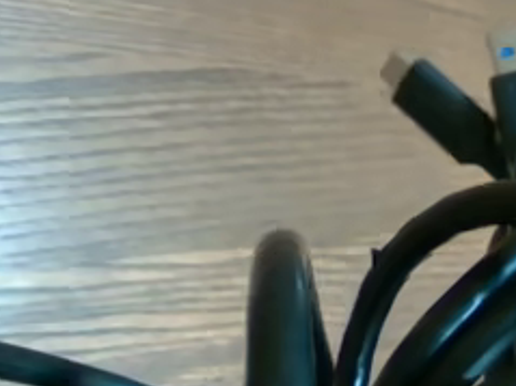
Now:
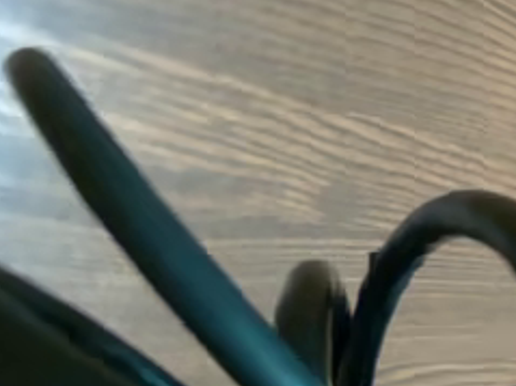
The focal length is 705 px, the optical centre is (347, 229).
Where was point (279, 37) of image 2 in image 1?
[280, 199]
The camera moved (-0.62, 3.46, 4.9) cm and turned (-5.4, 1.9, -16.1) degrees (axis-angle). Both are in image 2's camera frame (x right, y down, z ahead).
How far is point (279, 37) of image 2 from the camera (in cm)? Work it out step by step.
Match in image 1: (280, 199)
Lens distortion: small
Corrected for the turn = (280, 199) rotated by (5.4, -1.9, 16.1) degrees = (276, 112)
Shift in y = 112 − 37 = 75 px
Pixels from centre = 112 − 229 = -117 px
Depth = (focal length × move down − pixels from centre × move ahead) ÷ shift = (705 × 3.46 − (-117) × 4.9) ÷ 75 = (2439.3 − (-573.3)) ÷ 75 = 3012.6 ÷ 75 = 40.2 cm
